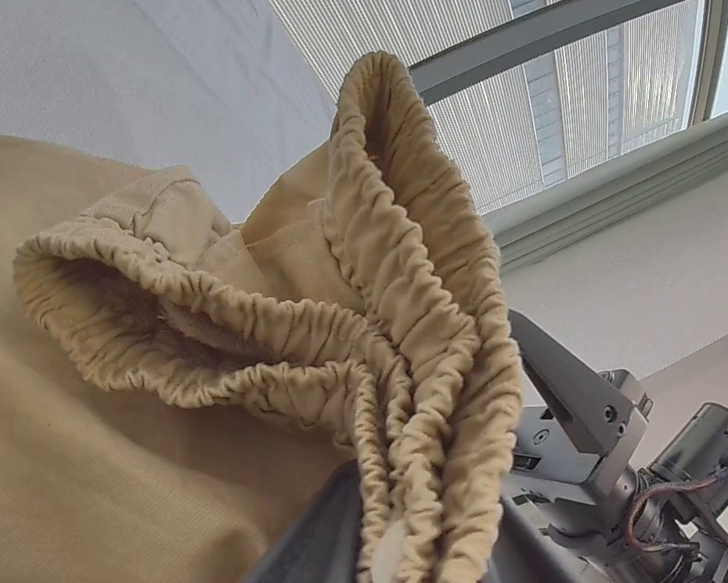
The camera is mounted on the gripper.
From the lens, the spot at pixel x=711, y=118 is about five feet away.
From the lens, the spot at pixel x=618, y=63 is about four feet away.
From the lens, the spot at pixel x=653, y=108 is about five feet away.
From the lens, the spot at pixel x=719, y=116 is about five feet away.
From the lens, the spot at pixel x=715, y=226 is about five feet away.
